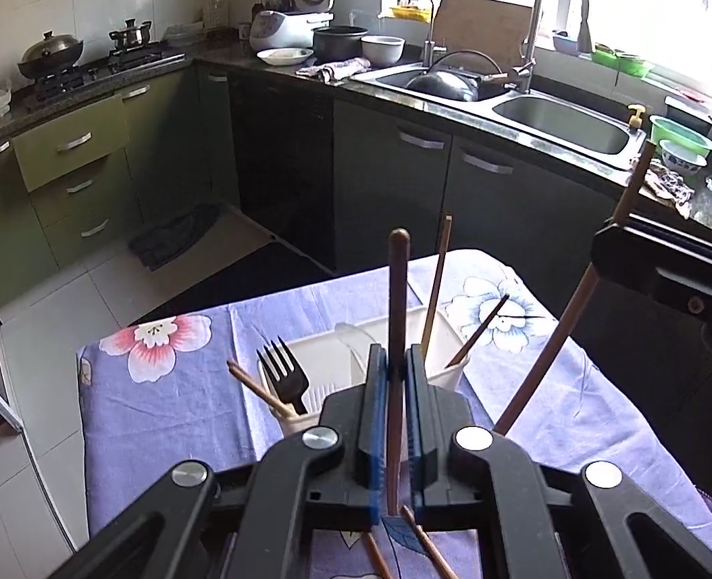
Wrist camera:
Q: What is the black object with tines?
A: It is a fork.
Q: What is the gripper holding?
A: A brown wooden chopstick
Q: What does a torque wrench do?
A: It tightens a bolt or nut to a set torque.
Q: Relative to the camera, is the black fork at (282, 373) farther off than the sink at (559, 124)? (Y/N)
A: N
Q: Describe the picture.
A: A robot gripper is over a table with a floral cloth and a white container of utensils, in a kitchen with green and dark cabinets, a stove and a sink.
